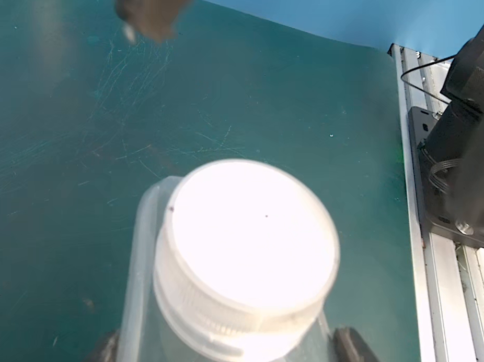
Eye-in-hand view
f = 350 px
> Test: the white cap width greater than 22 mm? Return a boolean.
True
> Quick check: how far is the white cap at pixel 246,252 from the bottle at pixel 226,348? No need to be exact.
19 mm.
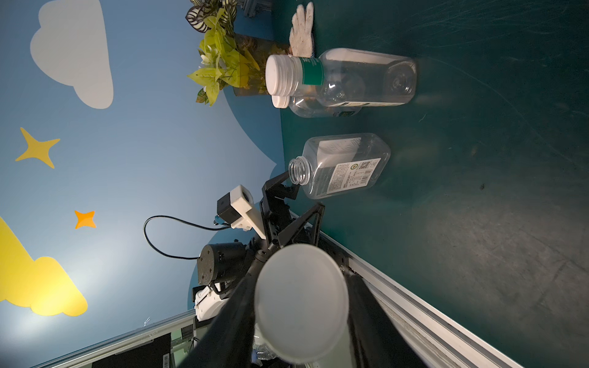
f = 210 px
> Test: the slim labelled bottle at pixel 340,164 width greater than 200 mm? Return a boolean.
False
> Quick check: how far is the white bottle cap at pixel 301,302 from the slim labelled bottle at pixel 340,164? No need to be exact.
241 mm.
